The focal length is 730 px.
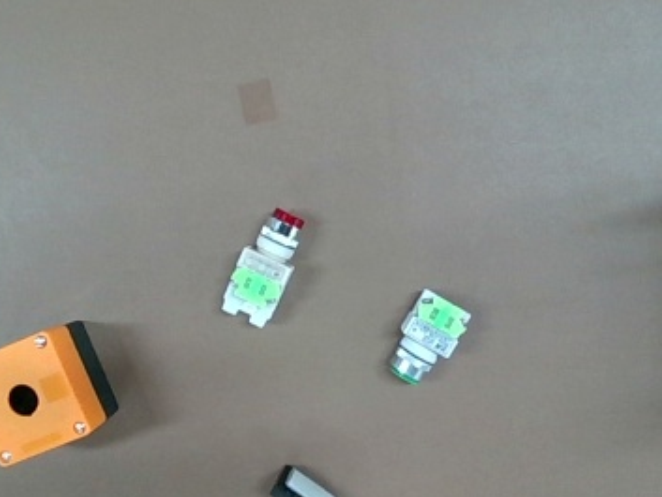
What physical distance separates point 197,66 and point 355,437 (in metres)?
0.293

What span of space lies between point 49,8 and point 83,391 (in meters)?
0.275

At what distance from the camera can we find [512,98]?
1.714ft

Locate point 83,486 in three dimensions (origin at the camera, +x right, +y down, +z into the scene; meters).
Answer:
(-0.191, 0.183, 0.541)

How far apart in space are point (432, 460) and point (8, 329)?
13.14 inches

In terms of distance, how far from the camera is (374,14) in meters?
0.523

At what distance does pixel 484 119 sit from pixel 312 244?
0.493 ft

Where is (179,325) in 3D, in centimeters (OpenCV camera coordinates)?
(-11.3, 5.7, 53.4)

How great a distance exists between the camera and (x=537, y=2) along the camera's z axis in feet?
1.706

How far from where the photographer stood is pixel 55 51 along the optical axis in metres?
0.530

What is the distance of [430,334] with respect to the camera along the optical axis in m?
0.502

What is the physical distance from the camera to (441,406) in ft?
1.741

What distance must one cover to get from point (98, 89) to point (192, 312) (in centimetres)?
17.5

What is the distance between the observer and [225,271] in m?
0.532

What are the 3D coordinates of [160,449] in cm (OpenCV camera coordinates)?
(-13.0, 15.2, 53.8)

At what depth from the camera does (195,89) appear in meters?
0.528

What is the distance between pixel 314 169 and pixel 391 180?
0.056 metres

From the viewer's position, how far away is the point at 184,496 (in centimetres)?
53.9
